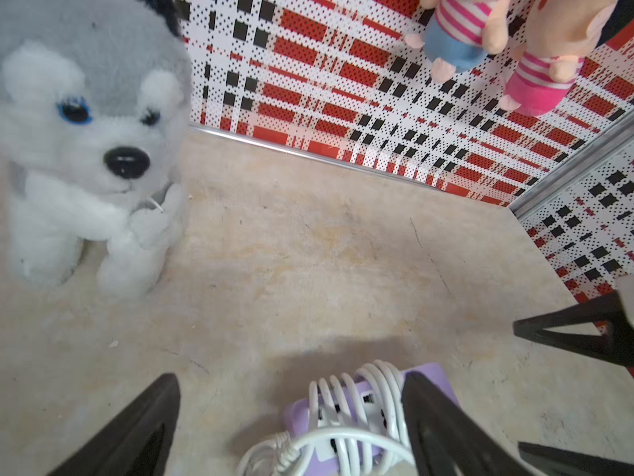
Aligning with the plush husky near (72, 73). Lateral correction? Vertical correction in inches? Reply in plain English.
Answer:
Translate 3.9 inches to the left and 3.7 inches up.
What translation, sideways and vertical only, points the jaws at the power strip near (321, 460) in inches? Reply in plain English.
Answer:
Shift it 0.9 inches to the right and 5.6 inches down.
How much more forward travel do the fingers need to be level with the plush husky near (72, 73) in inches? Reply in plain English.
Answer:
Approximately 3.1 inches.
After a 4 inches push forward along its pointing axis, is the end effector still shy of the power strip near (321, 460)? Yes or no?
Answer:
no
